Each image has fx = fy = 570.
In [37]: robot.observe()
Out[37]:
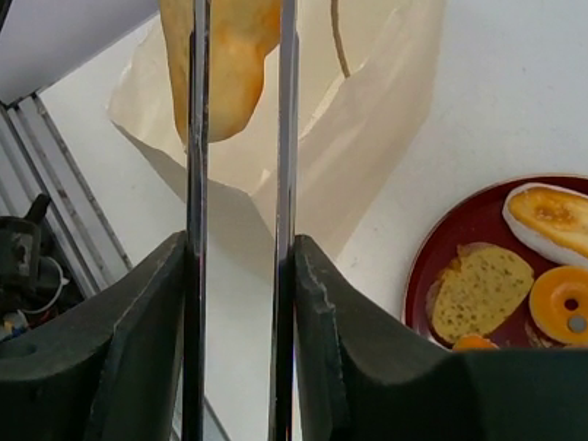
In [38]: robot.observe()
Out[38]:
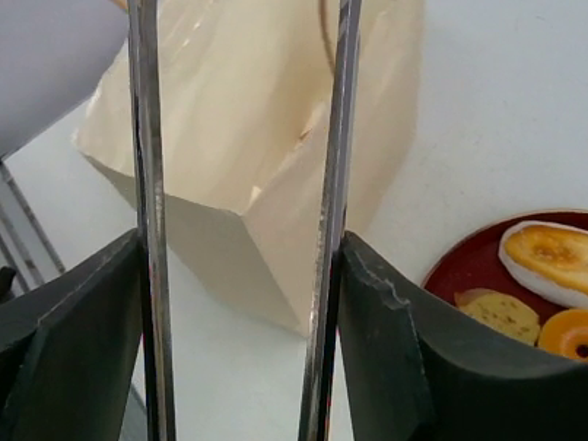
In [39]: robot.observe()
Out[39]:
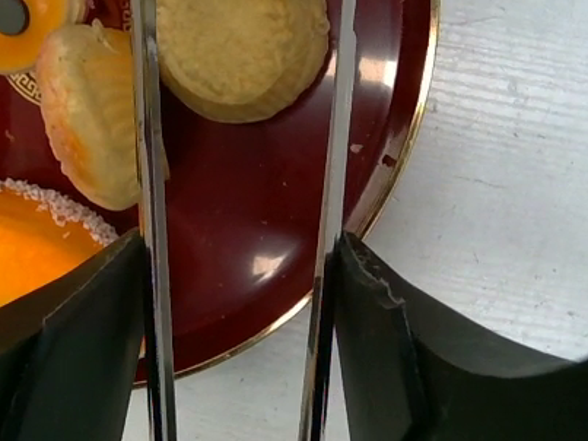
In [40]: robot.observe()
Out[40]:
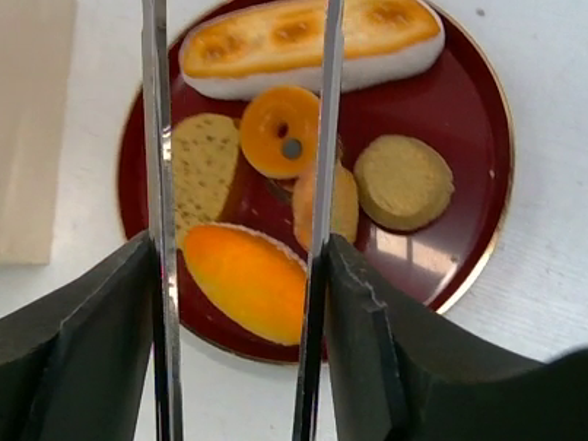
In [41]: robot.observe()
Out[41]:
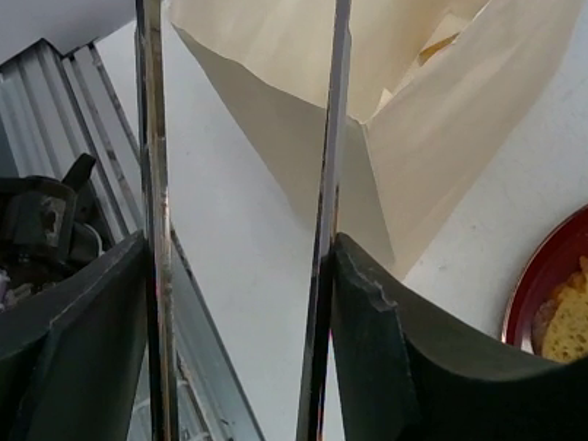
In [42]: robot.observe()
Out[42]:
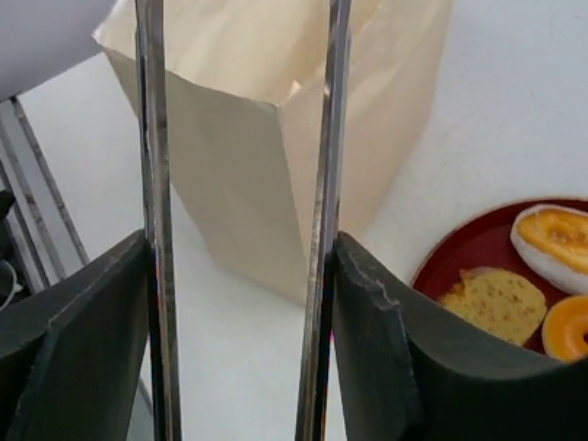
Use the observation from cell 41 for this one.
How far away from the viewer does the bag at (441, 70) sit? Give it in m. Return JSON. {"answer_m": 0.26}
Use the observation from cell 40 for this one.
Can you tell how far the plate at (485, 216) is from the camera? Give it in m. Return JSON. {"answer_m": 0.41}
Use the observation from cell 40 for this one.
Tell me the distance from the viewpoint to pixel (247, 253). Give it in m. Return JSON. {"answer_m": 0.39}
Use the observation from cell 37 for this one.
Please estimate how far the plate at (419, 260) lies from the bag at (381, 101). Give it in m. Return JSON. {"answer_m": 0.22}
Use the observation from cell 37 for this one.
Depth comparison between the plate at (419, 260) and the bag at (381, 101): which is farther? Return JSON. {"answer": "plate"}
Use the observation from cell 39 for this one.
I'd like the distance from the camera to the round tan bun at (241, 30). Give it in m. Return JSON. {"answer_m": 0.19}
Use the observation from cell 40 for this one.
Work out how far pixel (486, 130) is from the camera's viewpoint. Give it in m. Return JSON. {"answer_m": 0.42}
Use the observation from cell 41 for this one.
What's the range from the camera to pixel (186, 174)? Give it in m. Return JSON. {"answer_m": 0.60}
